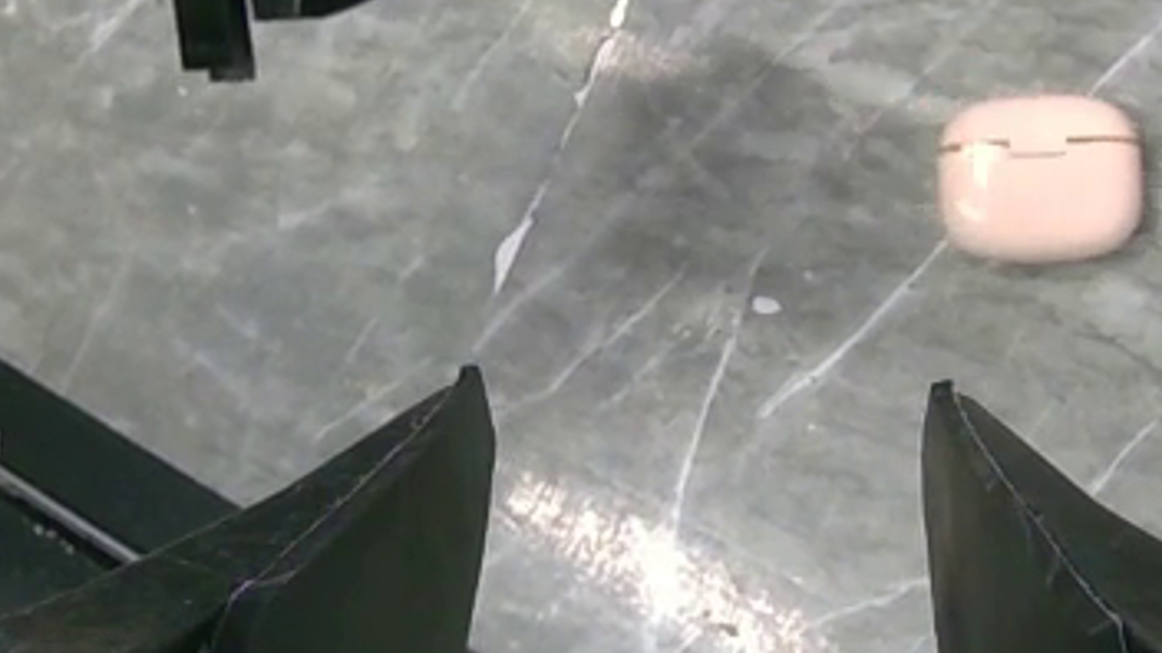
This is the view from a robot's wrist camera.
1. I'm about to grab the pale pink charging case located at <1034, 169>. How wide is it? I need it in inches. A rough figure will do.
Best guess: 2 inches.
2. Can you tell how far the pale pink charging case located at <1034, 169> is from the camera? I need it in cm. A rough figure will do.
It's about 34 centimeters away.
